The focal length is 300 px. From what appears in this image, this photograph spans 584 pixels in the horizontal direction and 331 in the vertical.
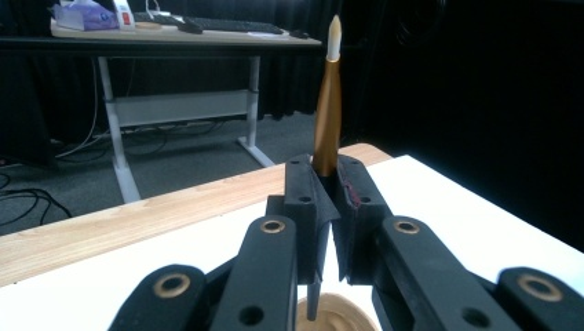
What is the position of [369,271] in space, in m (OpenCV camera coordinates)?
(0.021, 0.029, 0.082)

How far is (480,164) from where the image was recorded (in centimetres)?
115.5

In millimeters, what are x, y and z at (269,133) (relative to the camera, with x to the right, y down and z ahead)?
(-178, -252, 2293)

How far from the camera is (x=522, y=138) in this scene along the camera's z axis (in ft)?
3.345

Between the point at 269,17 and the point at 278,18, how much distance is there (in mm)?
82

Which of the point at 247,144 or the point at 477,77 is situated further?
the point at 247,144

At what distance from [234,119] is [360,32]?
1.204m

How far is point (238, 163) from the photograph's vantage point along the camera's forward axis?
1.817 meters

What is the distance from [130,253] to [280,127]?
2128 millimetres

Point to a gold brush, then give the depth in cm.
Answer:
(328, 104), 9.7 cm

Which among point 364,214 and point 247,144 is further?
point 247,144

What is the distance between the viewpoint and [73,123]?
1.563m

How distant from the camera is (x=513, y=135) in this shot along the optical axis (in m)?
1.043

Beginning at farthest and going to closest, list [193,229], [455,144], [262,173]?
1. [455,144]
2. [262,173]
3. [193,229]

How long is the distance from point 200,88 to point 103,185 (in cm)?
70.4

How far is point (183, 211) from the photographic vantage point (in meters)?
0.405

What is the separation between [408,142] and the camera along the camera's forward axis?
4.733 feet

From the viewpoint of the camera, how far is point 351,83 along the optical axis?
152.1cm
